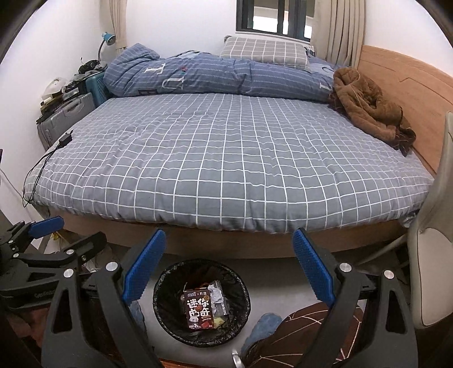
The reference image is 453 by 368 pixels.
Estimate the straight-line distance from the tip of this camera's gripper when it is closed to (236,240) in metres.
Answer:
0.31

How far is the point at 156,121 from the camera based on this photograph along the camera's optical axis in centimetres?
61.1

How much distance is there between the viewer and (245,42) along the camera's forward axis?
0.97 m

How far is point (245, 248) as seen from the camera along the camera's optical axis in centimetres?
46.2

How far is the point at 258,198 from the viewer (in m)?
0.36

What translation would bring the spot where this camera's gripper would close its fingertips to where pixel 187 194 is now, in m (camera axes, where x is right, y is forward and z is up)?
(-0.088, 0.222, 0.016)

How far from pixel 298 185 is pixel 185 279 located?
1.555 feet

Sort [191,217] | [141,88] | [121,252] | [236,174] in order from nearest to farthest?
[191,217]
[236,174]
[121,252]
[141,88]

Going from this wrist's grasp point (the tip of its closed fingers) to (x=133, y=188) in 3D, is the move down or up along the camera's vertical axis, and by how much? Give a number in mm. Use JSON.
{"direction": "up", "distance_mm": 28}

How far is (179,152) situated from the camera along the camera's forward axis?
0.46 m

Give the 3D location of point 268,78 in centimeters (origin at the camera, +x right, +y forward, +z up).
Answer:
(22.5, 86.6, 61.7)

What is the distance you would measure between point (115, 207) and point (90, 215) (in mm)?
116

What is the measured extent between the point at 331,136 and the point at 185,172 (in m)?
0.54

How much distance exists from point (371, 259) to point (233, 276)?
0.69 metres

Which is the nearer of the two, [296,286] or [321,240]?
[321,240]

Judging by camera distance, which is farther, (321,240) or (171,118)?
(171,118)

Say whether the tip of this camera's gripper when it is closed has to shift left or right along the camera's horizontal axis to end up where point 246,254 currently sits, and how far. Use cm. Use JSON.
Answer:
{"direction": "right", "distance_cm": 4.6}

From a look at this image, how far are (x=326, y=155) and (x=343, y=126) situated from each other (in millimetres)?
368

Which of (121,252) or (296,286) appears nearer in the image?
(296,286)

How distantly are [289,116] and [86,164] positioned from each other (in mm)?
811

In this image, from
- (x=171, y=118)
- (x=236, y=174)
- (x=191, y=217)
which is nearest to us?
(x=191, y=217)

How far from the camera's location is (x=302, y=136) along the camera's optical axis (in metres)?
0.56

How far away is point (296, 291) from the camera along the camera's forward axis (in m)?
0.64

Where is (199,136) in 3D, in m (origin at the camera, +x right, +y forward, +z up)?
(-0.096, 0.520, 0.148)

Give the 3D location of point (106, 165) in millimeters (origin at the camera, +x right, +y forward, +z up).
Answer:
(-349, 397, 53)

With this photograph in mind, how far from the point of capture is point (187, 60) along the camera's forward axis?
0.85 metres

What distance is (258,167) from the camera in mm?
411
